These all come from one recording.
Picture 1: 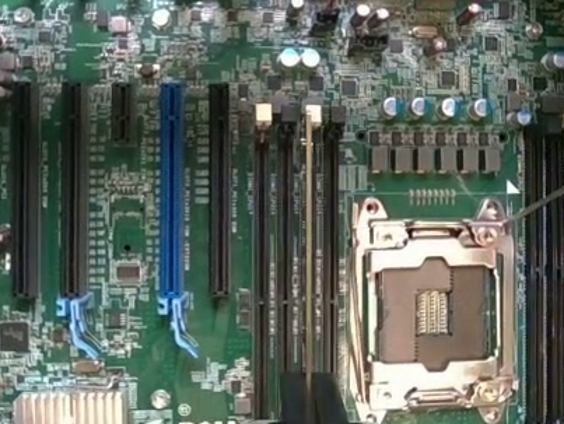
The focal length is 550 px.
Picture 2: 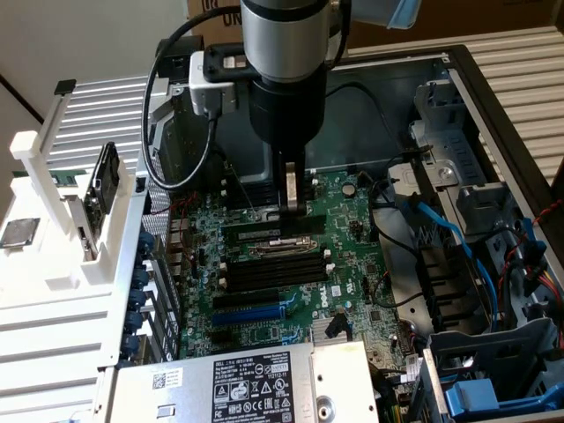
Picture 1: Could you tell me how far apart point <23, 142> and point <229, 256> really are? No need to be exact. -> 10 cm
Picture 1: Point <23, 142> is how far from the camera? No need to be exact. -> 23 cm
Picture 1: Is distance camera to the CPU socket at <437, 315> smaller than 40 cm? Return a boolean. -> true
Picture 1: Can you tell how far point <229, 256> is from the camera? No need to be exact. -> 24 cm
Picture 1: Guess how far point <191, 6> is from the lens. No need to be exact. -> 24 cm
